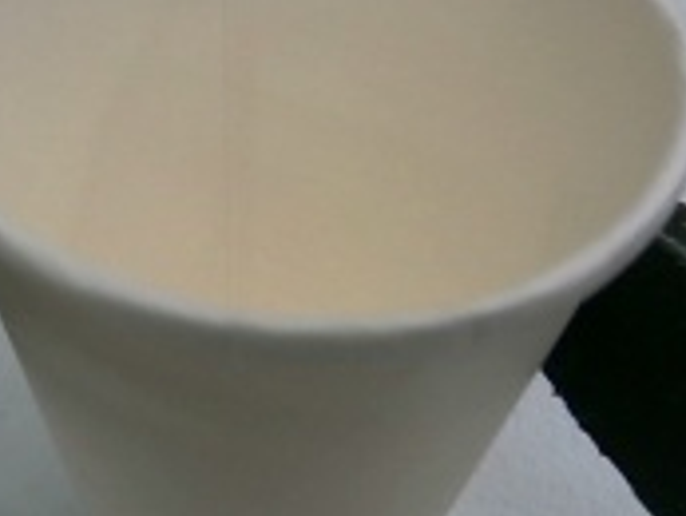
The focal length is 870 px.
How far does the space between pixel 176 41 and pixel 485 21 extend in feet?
0.114

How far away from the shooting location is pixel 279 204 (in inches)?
4.61

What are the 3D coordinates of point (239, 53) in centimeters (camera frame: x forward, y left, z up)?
(10.6, 1.3, 2.5)

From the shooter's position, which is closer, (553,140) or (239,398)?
(239,398)

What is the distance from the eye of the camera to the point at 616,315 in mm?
95

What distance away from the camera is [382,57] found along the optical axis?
0.106 metres

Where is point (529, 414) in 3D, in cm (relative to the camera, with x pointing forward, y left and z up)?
(16.4, -3.2, -2.8)

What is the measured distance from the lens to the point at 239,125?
11.0 centimetres

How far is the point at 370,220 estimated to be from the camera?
0.113m

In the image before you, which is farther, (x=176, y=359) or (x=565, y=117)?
(x=565, y=117)

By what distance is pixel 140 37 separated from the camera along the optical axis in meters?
0.098

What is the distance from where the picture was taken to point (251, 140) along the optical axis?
111 mm

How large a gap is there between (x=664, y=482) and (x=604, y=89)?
3.9cm

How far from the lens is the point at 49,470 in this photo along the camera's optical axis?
141 millimetres

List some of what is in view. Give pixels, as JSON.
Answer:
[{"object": "single white paper cup", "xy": [283, 295]}]

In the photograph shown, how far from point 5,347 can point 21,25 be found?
0.295 ft

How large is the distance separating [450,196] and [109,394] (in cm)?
5.5
